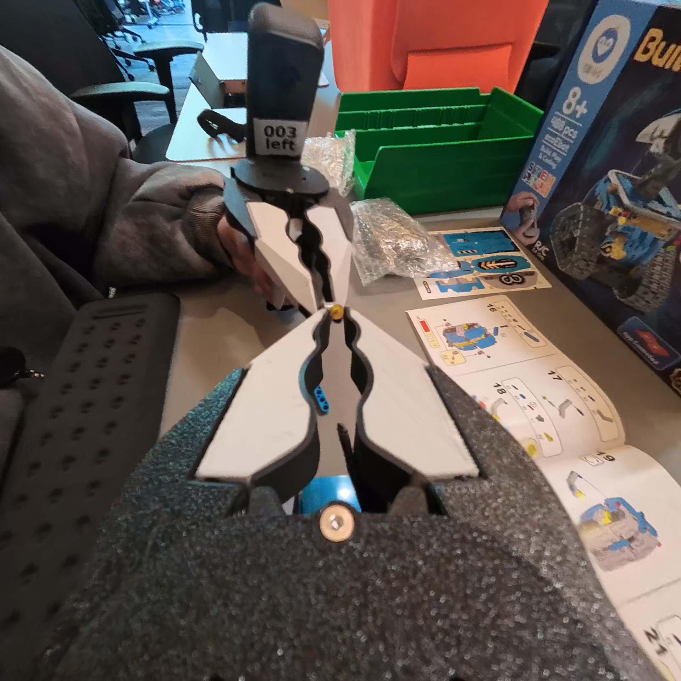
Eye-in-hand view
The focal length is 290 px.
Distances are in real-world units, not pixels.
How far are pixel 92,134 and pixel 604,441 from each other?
Around 56.3 cm.
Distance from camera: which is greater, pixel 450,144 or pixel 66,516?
Probably pixel 450,144.
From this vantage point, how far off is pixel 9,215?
Roughly 24.0 cm from the viewpoint.
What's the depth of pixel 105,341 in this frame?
Estimated at 26.9 cm.
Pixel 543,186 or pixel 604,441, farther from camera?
I think pixel 543,186.
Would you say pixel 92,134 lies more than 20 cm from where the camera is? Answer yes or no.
Yes.
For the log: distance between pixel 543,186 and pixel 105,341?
About 51.5 cm apart.
